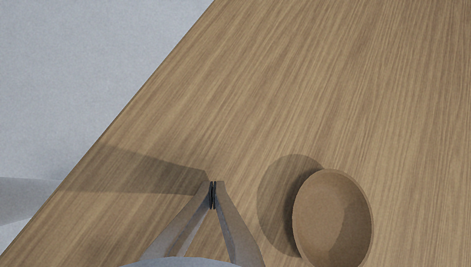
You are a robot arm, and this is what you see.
Right now, the bowl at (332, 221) is 11.2cm from the gripper tips.
The remaining forward travel before the fingers are even with the point at (186, 135) is 1.6cm.
In the end effector's own frame, reaching the point at (341, 102) takes a move of 13.1cm to the right, 5.5cm up and 8.5cm forward.
From the hand's current position, the point at (404, 154) is to the right.
In the gripper's frame, the point at (186, 135) sits relative to its pointing line, up or down, at 3.6cm up.
With respect to the fingers, the point at (186, 135) is located on the left.
Along the camera's viewing axis, the point at (404, 154) is 25.0cm out.
